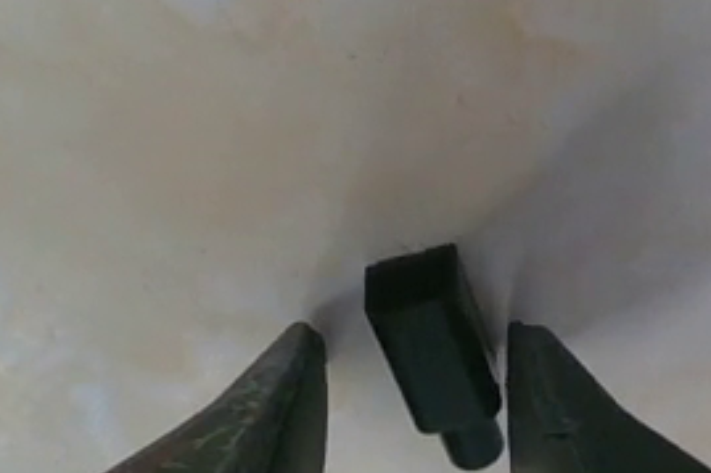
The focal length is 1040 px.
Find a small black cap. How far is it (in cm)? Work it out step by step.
Location: (432, 339)
Edge pixels: (395, 377), (488, 346)
Span in pixels = √((488 − 395)² + (377 − 346)²) = 98 px
Physical span ≈ 1.3 cm
Depth = focal length × physical span ÷ span in pixels = 1040 × 1.3 ÷ 98 = 13.8 cm
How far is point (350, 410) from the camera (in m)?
0.161
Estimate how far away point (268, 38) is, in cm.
12.7
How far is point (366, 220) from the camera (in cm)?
14.2
